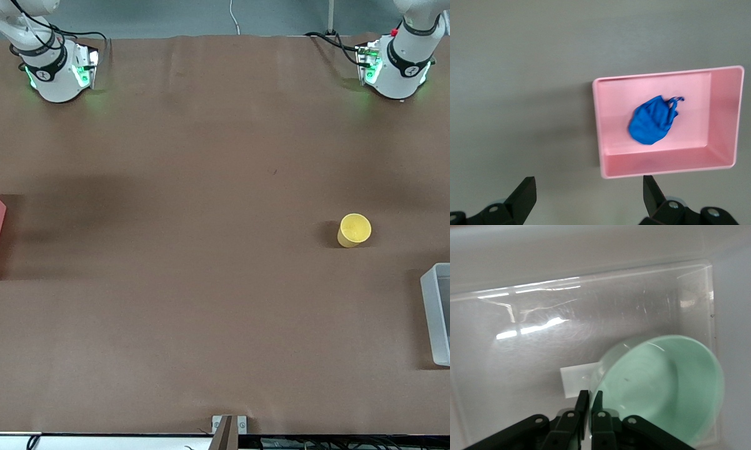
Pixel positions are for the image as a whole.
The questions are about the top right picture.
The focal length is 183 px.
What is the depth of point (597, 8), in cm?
43.9
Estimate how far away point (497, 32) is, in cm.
45.0
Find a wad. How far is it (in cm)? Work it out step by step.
Pixel: (652, 119)
Endpoints: (639, 142), (663, 99)
Span in pixels = √((663 - 639)² + (142 - 99)²) = 49 px
True span ≈ 13.4 cm
Distance = focal length × true span / span in pixels = 183 × 13.4 / 49 = 50.0 cm
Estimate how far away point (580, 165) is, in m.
0.540
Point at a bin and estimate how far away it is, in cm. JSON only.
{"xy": [599, 127], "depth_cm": 42.1}
